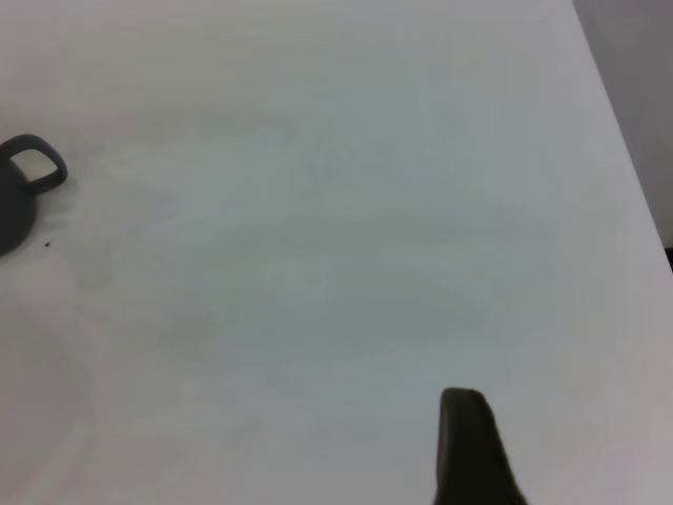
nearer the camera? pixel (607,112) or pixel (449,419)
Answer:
Pixel (449,419).
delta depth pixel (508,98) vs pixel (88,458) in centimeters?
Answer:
17.3 centimeters.
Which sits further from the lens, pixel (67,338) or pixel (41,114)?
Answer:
Pixel (41,114).
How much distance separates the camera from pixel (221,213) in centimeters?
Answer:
56.7 centimeters.
